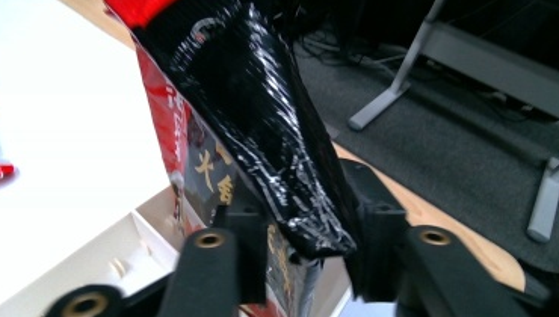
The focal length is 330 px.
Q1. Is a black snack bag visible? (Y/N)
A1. Y

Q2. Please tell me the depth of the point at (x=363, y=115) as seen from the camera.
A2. around 148.5 centimetres

